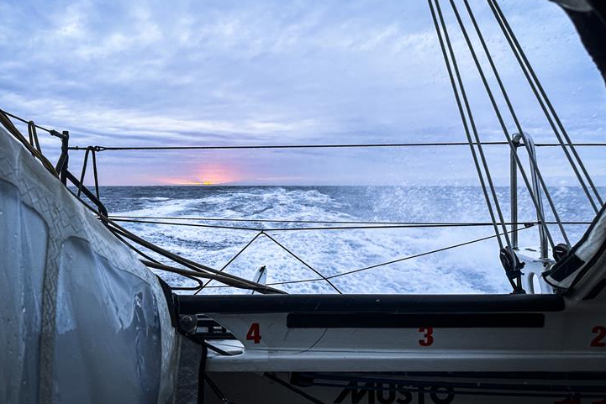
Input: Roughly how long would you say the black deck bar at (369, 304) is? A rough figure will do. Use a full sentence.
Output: The true length of the black deck bar at (369, 304), not its pixel size, is 1.3 metres.
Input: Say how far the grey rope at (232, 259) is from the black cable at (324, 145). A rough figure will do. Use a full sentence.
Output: The real-world distance between the grey rope at (232, 259) and the black cable at (324, 145) is approximately 0.7 metres.
